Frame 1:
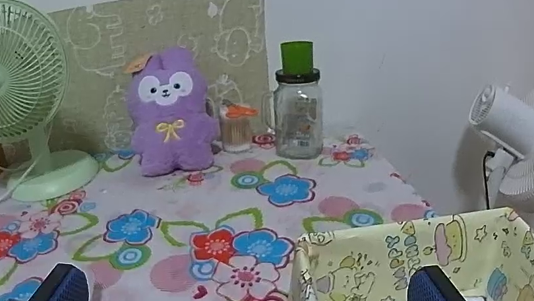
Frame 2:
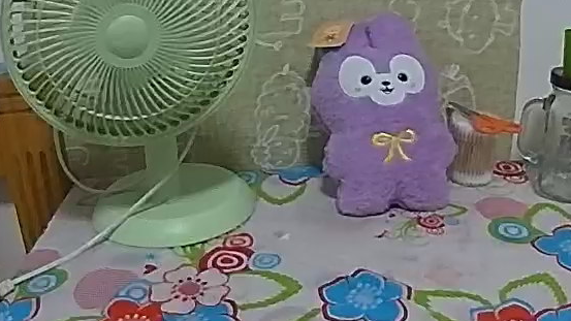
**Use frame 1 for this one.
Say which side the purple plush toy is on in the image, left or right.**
Left.

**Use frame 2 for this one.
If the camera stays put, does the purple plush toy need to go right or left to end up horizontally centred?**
Left.

